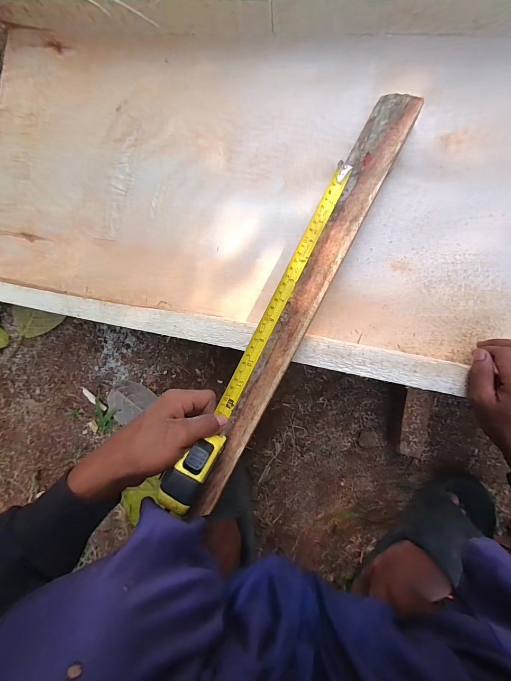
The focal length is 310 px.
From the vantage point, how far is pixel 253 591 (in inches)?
12.02

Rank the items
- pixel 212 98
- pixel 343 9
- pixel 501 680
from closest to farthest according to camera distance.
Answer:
1. pixel 501 680
2. pixel 343 9
3. pixel 212 98

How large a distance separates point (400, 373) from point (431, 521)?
10.65 inches

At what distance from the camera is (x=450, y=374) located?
38.0cm

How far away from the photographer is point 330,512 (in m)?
0.527

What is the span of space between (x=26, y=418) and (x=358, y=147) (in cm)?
70.8

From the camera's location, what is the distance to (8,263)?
0.554m

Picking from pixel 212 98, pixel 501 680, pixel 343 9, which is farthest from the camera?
pixel 212 98

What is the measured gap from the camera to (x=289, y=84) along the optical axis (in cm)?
45.8

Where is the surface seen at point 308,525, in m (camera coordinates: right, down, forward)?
(0.091, 0.316, 0.531)

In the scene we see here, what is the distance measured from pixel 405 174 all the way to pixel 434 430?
0.391 meters

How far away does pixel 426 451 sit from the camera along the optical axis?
0.503 meters

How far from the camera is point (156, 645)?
6.48 inches

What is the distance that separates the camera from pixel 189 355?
538 millimetres

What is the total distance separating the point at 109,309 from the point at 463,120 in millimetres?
555

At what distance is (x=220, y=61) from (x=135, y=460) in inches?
22.67

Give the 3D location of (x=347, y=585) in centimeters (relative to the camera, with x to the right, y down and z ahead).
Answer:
(15.1, 40.3, 51.2)

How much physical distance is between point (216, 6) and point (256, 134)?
0.563ft

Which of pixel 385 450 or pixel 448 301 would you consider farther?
pixel 385 450

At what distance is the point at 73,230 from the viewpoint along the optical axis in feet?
1.747

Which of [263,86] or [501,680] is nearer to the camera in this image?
[501,680]

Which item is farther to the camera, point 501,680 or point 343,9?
point 343,9

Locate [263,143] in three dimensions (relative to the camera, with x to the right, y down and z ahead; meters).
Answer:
(0.012, -0.296, 0.467)
